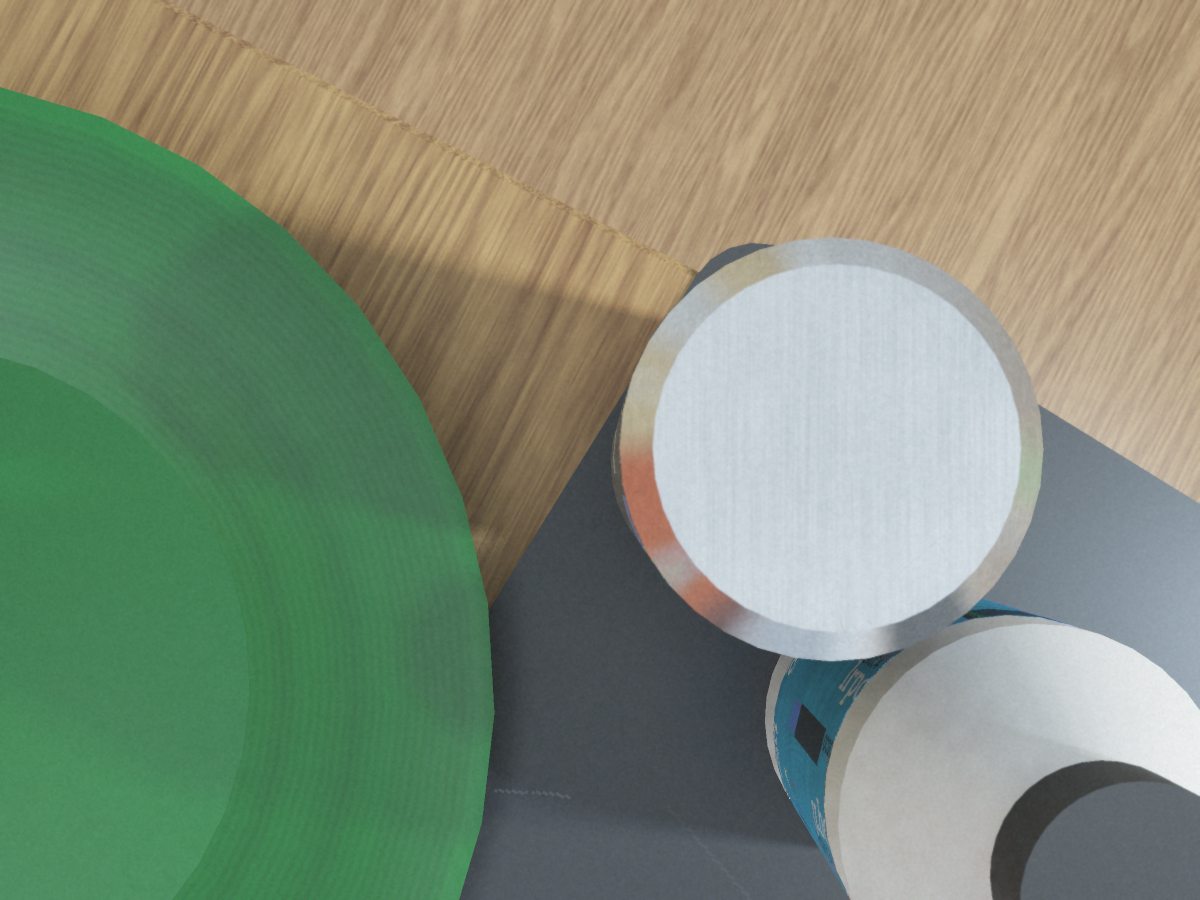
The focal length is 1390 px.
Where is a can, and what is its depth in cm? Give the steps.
Pixel: (829, 449)
Edge pixels: (682, 300), (980, 598)
Apparent size = √((980 - 682)² + (598 - 300)²) = 421 px
True size ≈ 5.2 cm
Distance from the camera = focal length × true size / apparent size = 1390 × 5.2 / 421 = 17.2 cm
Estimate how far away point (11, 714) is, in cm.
29.9
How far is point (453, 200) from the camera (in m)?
0.306
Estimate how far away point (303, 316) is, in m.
0.287
